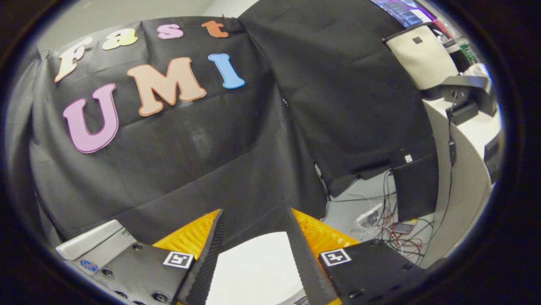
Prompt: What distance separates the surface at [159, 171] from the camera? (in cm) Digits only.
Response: 55.5

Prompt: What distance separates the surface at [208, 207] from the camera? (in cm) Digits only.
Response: 64.7

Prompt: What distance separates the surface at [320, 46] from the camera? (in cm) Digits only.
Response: 83.3

